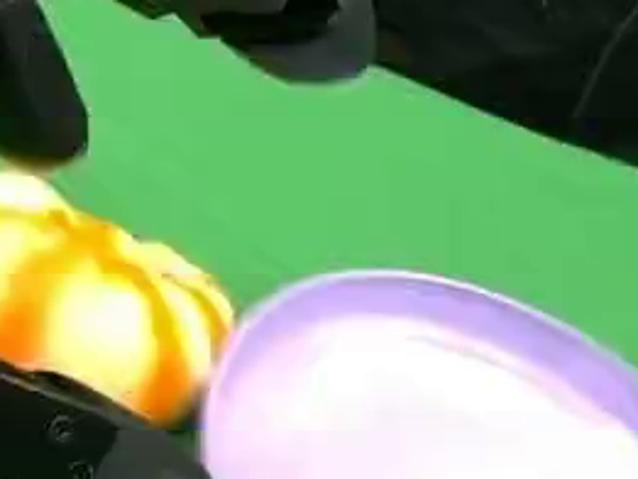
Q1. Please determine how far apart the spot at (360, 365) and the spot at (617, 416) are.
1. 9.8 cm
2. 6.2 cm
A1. 1. 9.8 cm

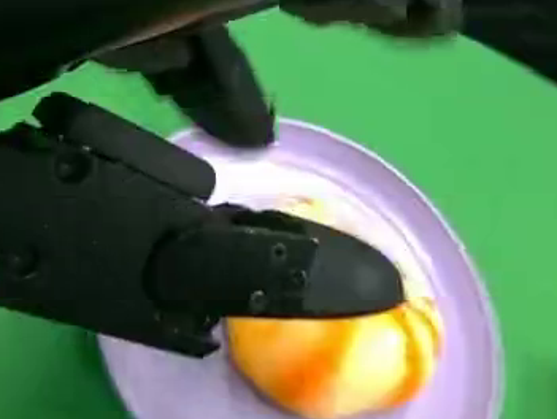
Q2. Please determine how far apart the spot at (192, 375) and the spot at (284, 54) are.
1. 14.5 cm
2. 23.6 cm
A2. 2. 23.6 cm

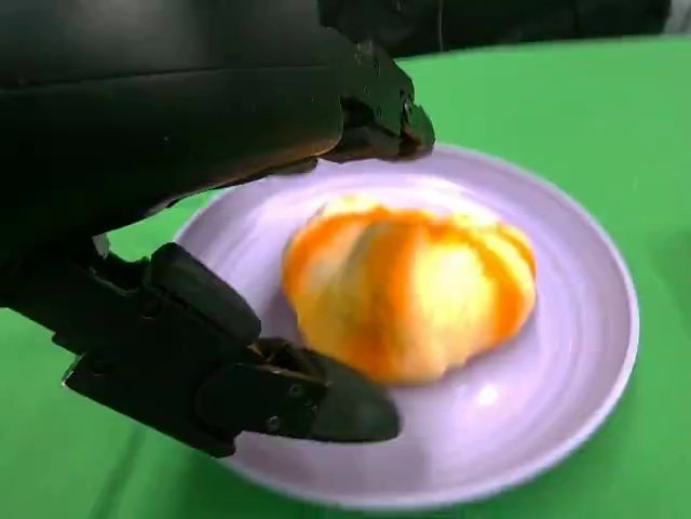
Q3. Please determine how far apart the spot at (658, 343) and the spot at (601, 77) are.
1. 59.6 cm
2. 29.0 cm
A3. 2. 29.0 cm

